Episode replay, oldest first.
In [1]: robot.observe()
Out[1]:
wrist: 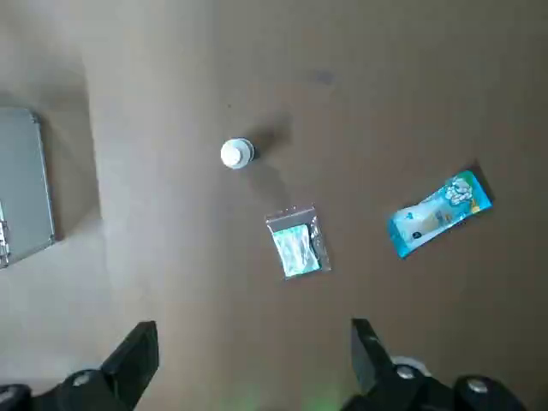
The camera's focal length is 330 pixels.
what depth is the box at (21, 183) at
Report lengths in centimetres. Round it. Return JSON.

{"result_cm": 54}

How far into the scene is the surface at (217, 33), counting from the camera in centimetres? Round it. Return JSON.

{"result_cm": 53}

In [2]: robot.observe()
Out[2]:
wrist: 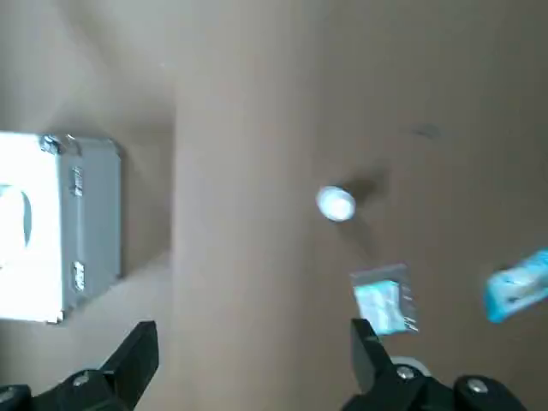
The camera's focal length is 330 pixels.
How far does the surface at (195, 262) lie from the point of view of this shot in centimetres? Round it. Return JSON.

{"result_cm": 57}

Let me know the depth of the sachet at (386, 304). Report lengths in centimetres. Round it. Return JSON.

{"result_cm": 56}

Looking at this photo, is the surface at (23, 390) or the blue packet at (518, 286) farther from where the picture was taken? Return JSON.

{"result": "blue packet at (518, 286)"}

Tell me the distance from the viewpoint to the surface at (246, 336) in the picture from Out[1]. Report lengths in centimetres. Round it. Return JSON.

{"result_cm": 65}

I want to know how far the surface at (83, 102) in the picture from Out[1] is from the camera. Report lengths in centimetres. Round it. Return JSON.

{"result_cm": 57}

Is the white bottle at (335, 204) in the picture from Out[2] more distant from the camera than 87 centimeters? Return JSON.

{"result": false}

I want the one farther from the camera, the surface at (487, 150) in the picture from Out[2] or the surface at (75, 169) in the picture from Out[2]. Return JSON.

{"result": "surface at (487, 150) in the picture from Out[2]"}

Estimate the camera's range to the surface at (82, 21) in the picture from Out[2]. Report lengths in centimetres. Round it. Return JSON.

{"result_cm": 53}

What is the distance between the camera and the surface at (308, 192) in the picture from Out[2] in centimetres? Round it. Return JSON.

{"result_cm": 54}

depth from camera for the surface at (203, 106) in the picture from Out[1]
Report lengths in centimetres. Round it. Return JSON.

{"result_cm": 56}

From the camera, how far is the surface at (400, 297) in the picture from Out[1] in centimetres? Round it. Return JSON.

{"result_cm": 61}

